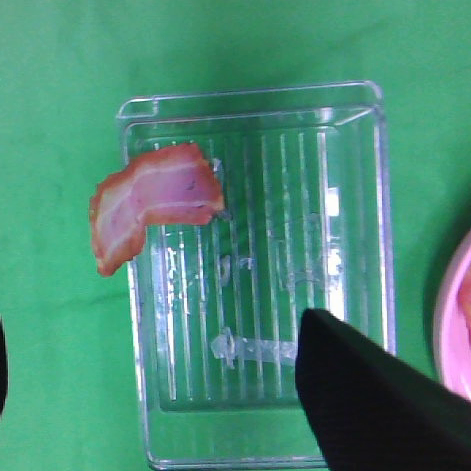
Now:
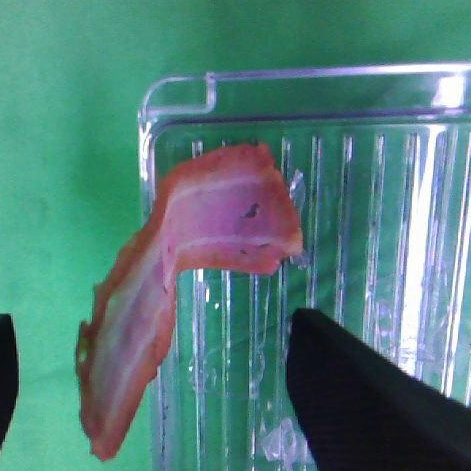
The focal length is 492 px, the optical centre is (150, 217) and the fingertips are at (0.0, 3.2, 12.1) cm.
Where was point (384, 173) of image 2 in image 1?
[270, 160]
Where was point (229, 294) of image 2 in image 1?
[182, 242]
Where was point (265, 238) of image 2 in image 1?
[201, 201]
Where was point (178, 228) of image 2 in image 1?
[145, 195]
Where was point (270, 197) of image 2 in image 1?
[202, 176]
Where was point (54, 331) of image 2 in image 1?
[67, 274]
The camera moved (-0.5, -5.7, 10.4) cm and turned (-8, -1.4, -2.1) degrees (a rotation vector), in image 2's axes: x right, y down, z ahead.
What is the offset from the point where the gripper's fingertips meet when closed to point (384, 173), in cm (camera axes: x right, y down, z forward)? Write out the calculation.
Same point in image 1: (270, 160)
Lens distortion: small
With the camera's turn undone = (270, 160) rotated by (8, 1.4, 2.1) degrees = (290, 93)
Parallax in x = 290 - 384 = -94 px
Pixels from centre = 290 - 150 = 140 px
Depth = (focal length * move right - pixels from centre * move ahead) / parallax = (492 * (-0.5) - 140 * 10.4) / (-94) = (-246 - 1456) / (-94) = -1702 / (-94) = 18.1 cm
Right of the camera = (x - centre x) * depth / focal length = (384 - 150) * 18.1 / 492 = 8.6 cm
Down from the camera = (y - centre y) * depth / focal length = (173 - 217) * 18.1 / 492 = -1.6 cm
Offset = (right, down, depth) - fingertips = (8.6, -1.6, 18.1) - (0.0, 3.2, 12.1) = (8.6, -4.8, 6.0) cm
Between the fingers? no
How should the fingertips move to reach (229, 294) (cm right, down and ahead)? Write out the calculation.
Same point in image 1: (182, 242)
Lens distortion: small
With the camera's turn undone = (182, 242) rotated by (8, 1.4, 2.1) degrees = (195, 175)
Parallax in y = 175 - 294 = -119 px
Pixels from centre = 175 - 217 = -42 px
Depth = (focal length * move down - pixels from centre * move ahead) / parallax = (492 * (-5.7) - (-42) * 10.4) / (-119) = (-2804.4 - (-436.8)) / (-119) = -2367.6 / (-119) = 19.9 cm
Right of the camera = (x - centre x) * depth / focal length = (229 - 150) * 19.9 / 492 = 3.2 cm
Down from the camera = (y - centre y) * depth / focal length = (294 - 217) * 19.9 / 492 = 3.1 cm
Offset = (right, down, depth) - fingertips = (3.2, 3.1, 19.9) - (0.0, 3.2, 12.1) = (3.2, -0.1, 7.8) cm
Between the fingers? no
